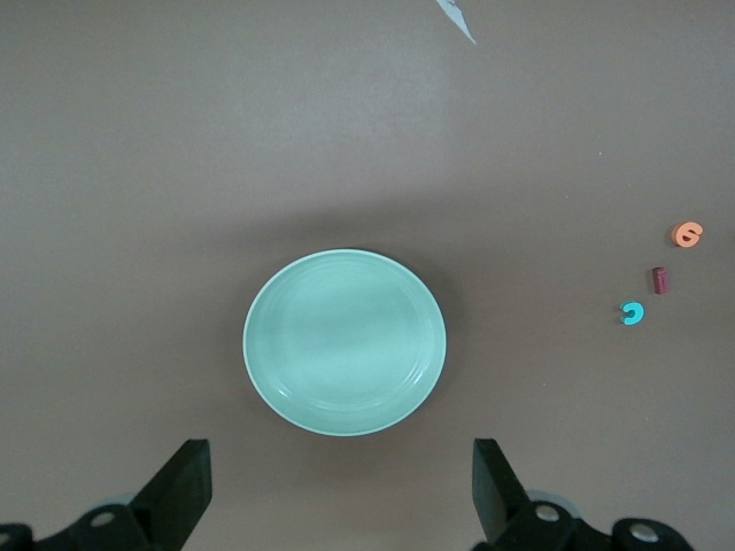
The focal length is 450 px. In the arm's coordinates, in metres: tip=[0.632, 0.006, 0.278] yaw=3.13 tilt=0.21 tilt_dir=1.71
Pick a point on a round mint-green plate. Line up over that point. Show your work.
Round mint-green plate: pixel (346, 335)
Spot straight below the gripper: (349, 262)
Gap right in the image ≈ -0.007 m
Gap up in the image ≈ -0.078 m
Image right, in the arm's axes = (cos(yaw), sin(yaw)) = (cos(3.13), sin(3.13)) = (-1.000, 0.012)
Image up, in the arm's axes = (-sin(yaw), cos(yaw)) = (-0.012, -1.000)
Move = gap right × image right + gap up × image up = -0.007 × (-1.000, 0.012) + (-0.078) × (-0.012, -1.000) = (0.008, 0.078) m
Target = tip + move = (0.632, 0.006) + (0.008, 0.078) = (0.640, 0.084) m
Length of the move = √(0.008² + 0.078²) = 0.078 m
Already lined up (within 0.02 m)? 0.078 ≥ 0.02, so no
